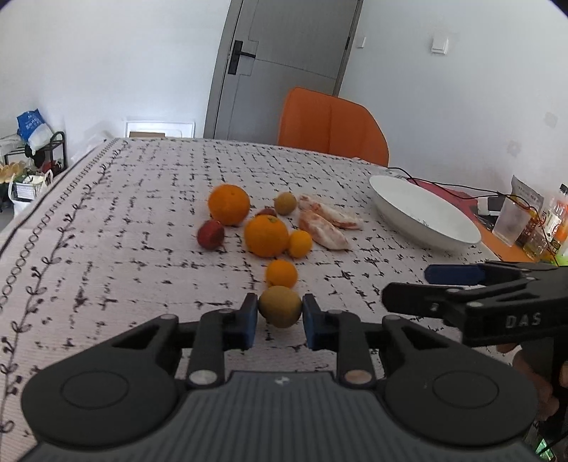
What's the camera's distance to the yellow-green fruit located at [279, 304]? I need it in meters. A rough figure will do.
0.14
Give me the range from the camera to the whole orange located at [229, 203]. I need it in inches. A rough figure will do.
10
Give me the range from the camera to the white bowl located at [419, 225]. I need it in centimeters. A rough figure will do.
30
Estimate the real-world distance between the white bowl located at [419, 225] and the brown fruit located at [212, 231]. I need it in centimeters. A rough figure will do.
24
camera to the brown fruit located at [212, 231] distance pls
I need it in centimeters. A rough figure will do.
22
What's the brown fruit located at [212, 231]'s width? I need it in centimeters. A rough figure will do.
2
